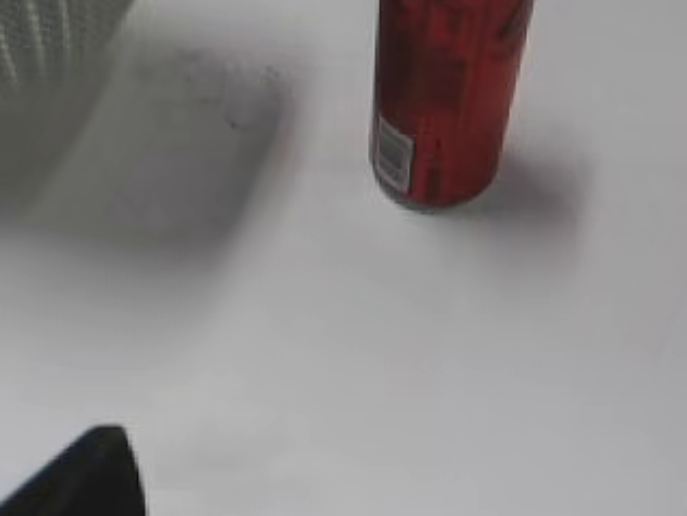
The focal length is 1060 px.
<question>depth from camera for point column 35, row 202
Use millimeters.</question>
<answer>430 millimeters.</answer>
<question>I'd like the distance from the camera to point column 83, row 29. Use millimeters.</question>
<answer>Looks like 348 millimeters.</answer>
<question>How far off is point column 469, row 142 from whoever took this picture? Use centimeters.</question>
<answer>It's 39.2 centimeters away.</answer>
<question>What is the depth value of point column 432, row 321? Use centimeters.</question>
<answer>Close to 39.4 centimeters.</answer>
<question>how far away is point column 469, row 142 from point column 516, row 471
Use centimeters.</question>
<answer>Best guess: 12.2 centimeters.</answer>
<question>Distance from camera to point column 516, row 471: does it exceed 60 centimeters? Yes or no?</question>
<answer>no</answer>
